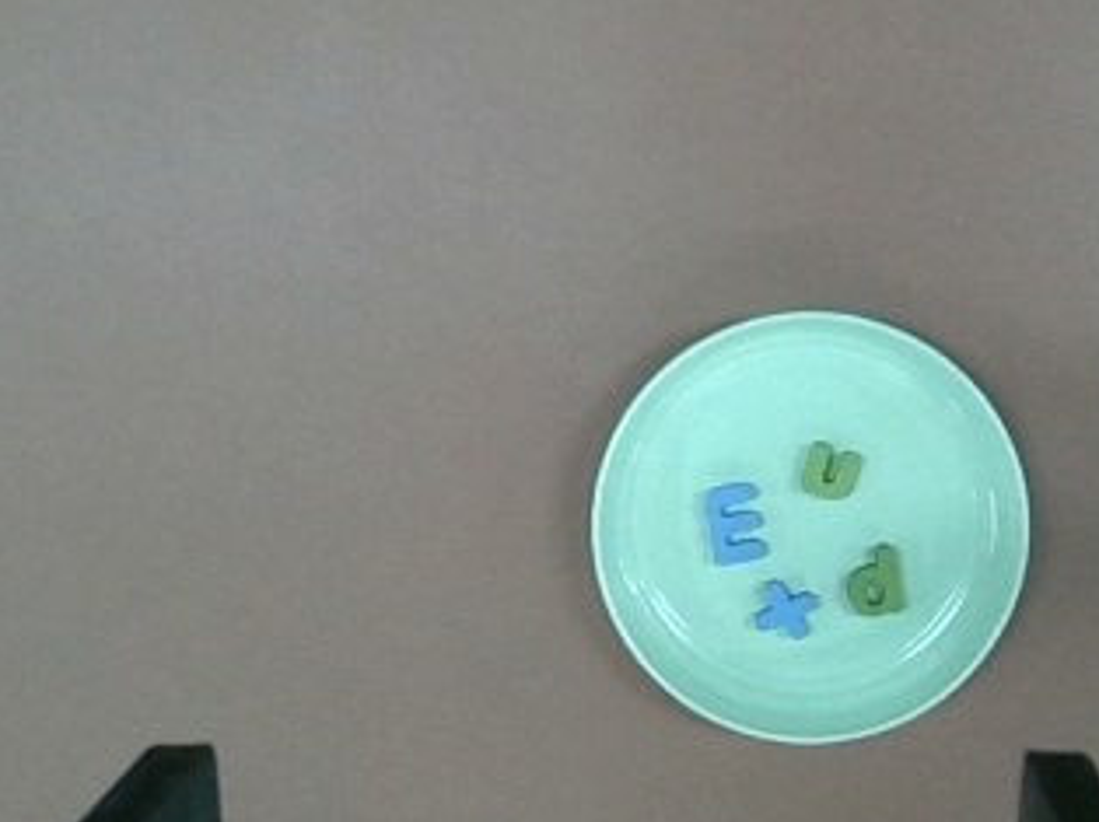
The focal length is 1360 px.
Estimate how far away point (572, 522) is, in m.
0.65
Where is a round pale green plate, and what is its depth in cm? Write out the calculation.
Location: (736, 407)
Edges: (658, 374), (964, 680)
Size in pixels = sqrt((964 - 658)**2 + (680 - 374)**2) = 433 px
True size ~ 19.9 cm
Depth = focal length * true size / size in pixels = 1360 * 19.9 / 433 = 62.5 cm
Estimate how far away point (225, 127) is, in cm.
63.9
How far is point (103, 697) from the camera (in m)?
0.65
